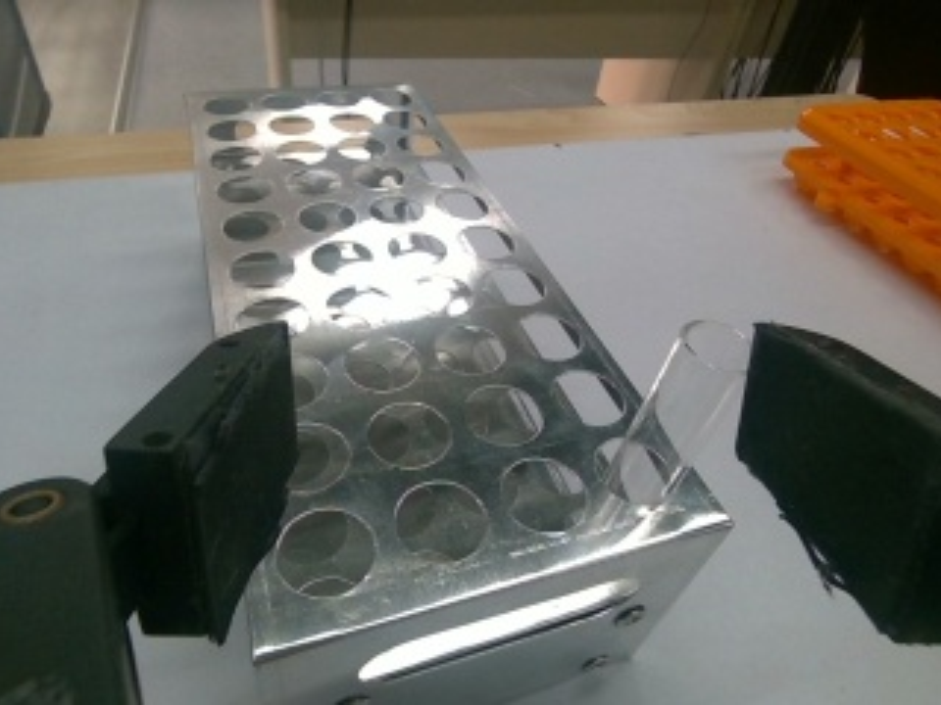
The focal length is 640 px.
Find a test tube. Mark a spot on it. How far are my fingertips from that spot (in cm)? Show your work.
Where the fingertips would meet: pixel (509, 364), depth: about 11.2 cm
Test tube: pixel (701, 374), depth: about 9.6 cm
Ahead = object depth - fingertip depth = 9.6 - 11.2 = -1.6 cm
Right of the fingertips: about 2.8 cm
Down from the fingertips: about 0.1 cm
Total distance = sqrt(ahead^2 + right^2 + down^2) = sqrt((-1.6)^2 + 2.8^2 + 0.1^2) = 3.2 cm
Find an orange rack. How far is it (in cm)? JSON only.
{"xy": [936, 183], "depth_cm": 33.1}
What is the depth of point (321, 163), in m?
0.23
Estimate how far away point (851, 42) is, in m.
1.33
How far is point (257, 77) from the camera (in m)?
2.19
